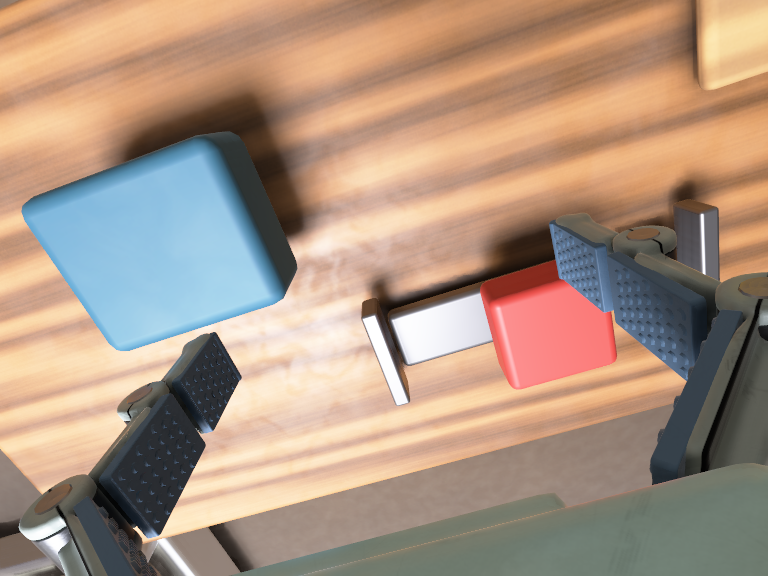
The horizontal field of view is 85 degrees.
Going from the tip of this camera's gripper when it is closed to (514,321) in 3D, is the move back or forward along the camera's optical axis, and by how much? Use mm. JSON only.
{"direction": "forward", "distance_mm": 151}

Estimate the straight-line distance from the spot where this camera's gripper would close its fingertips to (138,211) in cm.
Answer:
18.8

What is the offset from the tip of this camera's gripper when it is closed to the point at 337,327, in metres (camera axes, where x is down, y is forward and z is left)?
(0.033, 0.246, 0.047)

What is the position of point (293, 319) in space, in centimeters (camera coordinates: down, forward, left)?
(3.1, 41.2, 8.9)

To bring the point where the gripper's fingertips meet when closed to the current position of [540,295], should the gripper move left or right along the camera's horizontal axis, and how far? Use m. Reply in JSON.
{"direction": "right", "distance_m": 0.117}

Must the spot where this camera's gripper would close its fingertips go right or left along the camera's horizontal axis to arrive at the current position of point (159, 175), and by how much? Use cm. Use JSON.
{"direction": "left", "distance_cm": 13.7}

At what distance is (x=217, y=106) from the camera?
0.336 metres

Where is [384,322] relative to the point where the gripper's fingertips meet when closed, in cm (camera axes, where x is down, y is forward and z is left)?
(2.5, 21.1, 0.0)

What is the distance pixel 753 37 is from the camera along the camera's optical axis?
0.301 meters

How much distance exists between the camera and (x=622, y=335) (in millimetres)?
427

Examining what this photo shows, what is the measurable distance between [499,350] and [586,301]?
0.076 m

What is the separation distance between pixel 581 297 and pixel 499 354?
0.264ft

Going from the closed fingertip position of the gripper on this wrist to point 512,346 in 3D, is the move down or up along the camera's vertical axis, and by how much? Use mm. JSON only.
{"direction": "down", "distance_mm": 40}

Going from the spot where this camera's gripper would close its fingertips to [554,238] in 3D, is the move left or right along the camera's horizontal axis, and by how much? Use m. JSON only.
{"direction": "right", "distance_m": 0.064}

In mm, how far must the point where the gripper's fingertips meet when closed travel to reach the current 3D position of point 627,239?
88

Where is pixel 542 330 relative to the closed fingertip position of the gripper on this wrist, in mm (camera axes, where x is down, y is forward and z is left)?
(26, 155, -123)

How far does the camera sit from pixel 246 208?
0.271 meters

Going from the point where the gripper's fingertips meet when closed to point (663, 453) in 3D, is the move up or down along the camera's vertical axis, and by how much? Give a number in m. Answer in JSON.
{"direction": "down", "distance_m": 0.018}

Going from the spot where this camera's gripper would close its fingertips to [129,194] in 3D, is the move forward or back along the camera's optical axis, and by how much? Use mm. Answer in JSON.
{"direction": "forward", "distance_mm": 88}

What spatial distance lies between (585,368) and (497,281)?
0.328ft
